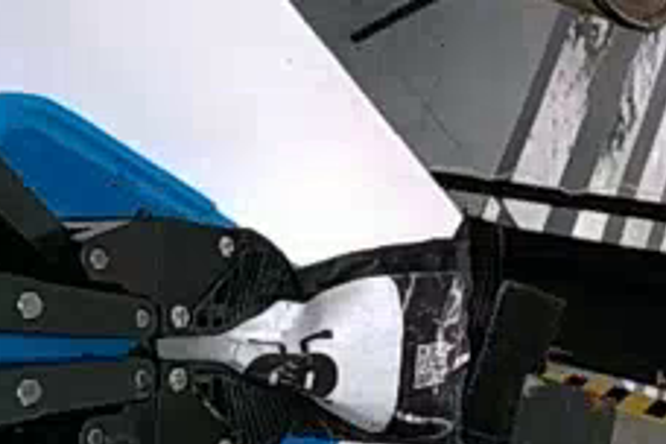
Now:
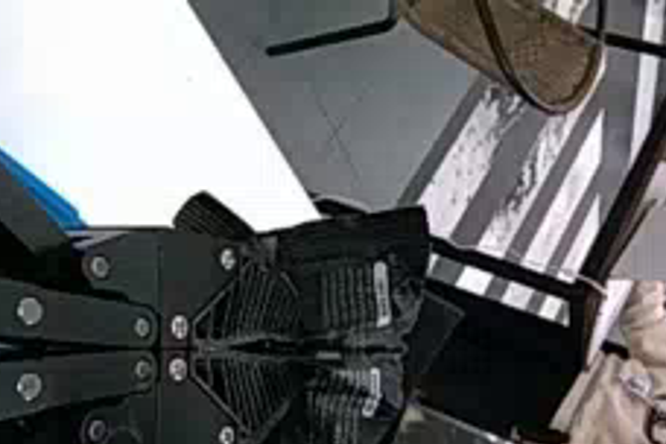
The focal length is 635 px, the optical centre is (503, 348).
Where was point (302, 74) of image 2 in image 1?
[388, 53]
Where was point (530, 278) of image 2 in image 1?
[648, 211]
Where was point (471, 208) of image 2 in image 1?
[574, 156]
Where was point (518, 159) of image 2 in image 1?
[614, 95]
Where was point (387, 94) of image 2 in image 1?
[471, 55]
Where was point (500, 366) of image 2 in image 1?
[631, 309]
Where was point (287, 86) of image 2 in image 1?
[376, 68]
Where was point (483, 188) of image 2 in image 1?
[582, 133]
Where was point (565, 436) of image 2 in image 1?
out of view
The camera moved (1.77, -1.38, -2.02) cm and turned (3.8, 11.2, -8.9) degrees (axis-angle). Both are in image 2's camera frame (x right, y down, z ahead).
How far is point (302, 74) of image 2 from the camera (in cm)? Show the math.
In image 1: (388, 53)
Lens distortion: small
With the camera's turn undone = (388, 53) rotated by (-3.8, -11.2, 8.9) degrees = (305, 66)
Disparity in y = 66 − 74 = -8 px, too small to triangulate
Depth by eye ≈ 167.4 cm
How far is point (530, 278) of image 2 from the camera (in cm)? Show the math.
In image 1: (648, 211)
Lens distortion: small
With the camera's turn undone = (648, 211) rotated by (-3.8, -11.2, 8.9) degrees = (536, 271)
Disparity in y = 271 − 278 = -7 px, too small to triangulate
Depth by eye ≈ 134.6 cm
